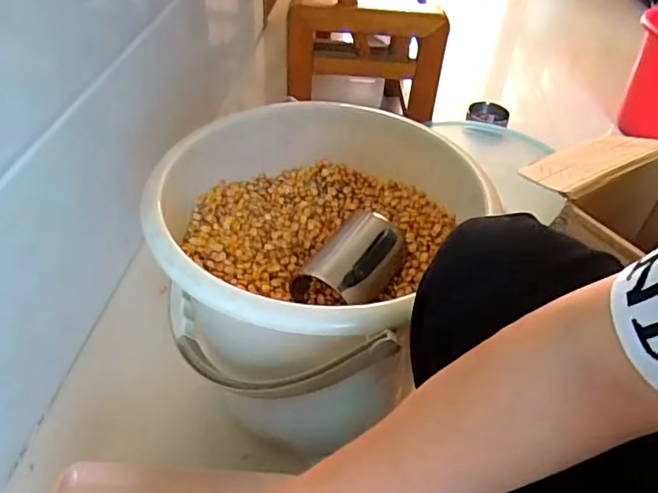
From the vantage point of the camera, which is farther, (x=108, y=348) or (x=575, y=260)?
(x=108, y=348)

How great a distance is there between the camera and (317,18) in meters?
0.92

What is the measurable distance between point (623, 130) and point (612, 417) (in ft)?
4.01

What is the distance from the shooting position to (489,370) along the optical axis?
0.896ft

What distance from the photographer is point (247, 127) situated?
64.3cm

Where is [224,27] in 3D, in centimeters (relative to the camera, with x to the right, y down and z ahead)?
(-32.7, -68.6, 176.2)

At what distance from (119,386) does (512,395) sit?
623 millimetres

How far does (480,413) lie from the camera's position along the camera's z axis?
0.27m

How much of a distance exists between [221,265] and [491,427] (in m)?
0.38

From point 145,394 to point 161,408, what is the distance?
3.2 centimetres

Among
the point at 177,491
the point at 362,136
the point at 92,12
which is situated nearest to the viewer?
the point at 177,491

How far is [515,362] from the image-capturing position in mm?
268

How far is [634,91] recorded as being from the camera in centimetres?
121.5

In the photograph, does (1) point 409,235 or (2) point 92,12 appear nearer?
(1) point 409,235

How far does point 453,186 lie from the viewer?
654 millimetres

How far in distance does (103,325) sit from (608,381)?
2.348 ft

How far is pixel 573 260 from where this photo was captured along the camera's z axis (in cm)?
33.5

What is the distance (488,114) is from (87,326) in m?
0.95

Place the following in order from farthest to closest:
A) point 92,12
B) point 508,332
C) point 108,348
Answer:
point 92,12 > point 108,348 > point 508,332

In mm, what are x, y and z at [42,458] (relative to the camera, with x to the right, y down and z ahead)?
(-340, 252, 663)

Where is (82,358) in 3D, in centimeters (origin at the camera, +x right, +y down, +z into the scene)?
(-33.6, 15.4, 76.6)

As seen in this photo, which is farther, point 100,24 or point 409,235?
point 100,24

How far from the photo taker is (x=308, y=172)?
702 millimetres
